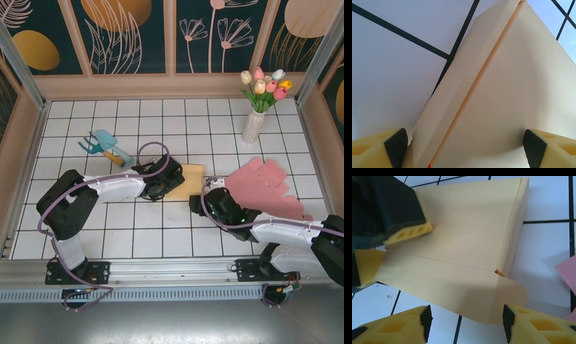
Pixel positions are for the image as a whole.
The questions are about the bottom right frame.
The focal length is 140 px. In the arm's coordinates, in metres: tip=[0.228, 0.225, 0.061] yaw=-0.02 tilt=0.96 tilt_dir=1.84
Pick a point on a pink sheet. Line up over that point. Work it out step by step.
Pink sheet: at (566, 271)
Spot straight below the gripper: (471, 313)
Offset right in the picture ≈ 0.071 m
Offset up in the picture ≈ 0.029 m
Picture right, in the arm's axes = (cos(yaw), sin(yaw)) = (cos(-0.02), sin(-0.02)) = (1.000, -0.020)
Picture up, in the arm's axes = (-sin(yaw), cos(yaw)) = (0.020, 1.000)
Move = offset right * picture right + offset up * picture up = 0.071 * (1.000, -0.020) + 0.029 * (0.020, 1.000) = (0.072, 0.028) m
Target = tip + move = (0.228, 0.225) + (0.072, 0.028) = (0.300, 0.253) m
Length of the move = sqrt(0.072^2 + 0.028^2) = 0.077 m
Lined up before the move (within 0.02 m)? 0.077 >= 0.02, so no
